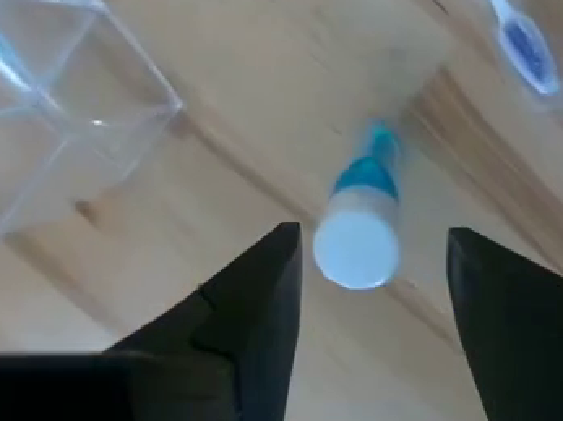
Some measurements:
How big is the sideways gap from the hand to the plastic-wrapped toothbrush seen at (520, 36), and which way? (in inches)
Right 2.4 inches
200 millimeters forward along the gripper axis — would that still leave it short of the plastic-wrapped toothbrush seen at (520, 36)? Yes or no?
No
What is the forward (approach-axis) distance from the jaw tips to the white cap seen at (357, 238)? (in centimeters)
~1.8 centimeters
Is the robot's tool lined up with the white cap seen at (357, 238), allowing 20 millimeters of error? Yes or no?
Yes
